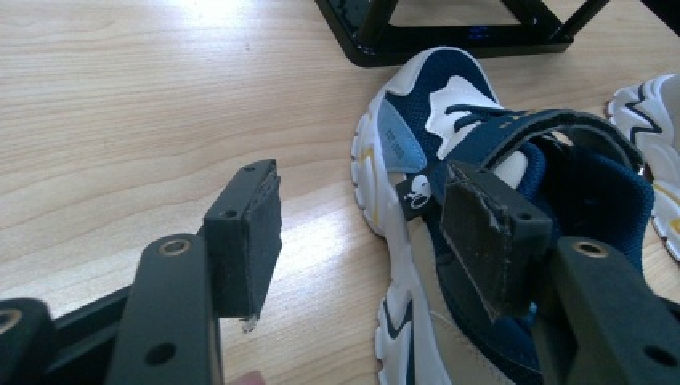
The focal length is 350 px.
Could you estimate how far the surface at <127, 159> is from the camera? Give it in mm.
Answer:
The depth is 166 mm.
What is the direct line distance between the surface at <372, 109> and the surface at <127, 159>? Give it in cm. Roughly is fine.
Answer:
Around 13 cm.
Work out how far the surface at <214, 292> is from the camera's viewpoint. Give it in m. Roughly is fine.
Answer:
The surface at <214, 292> sits about 0.08 m away.
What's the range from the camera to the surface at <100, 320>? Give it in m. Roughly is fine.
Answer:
0.06 m from the camera.
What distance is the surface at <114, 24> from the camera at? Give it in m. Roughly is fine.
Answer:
That's 0.20 m.
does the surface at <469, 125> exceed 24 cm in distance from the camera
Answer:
No.
